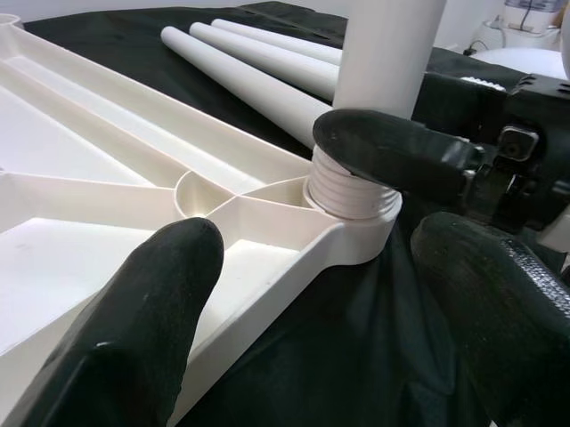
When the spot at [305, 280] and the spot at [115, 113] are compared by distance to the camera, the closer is the spot at [305, 280].
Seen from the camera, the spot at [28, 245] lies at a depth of 8 inches.
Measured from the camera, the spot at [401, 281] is 8 inches away.
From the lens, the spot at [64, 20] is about 18 inches away.
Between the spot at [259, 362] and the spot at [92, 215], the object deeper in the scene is the spot at [92, 215].
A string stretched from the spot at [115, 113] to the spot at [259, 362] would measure 9 inches.
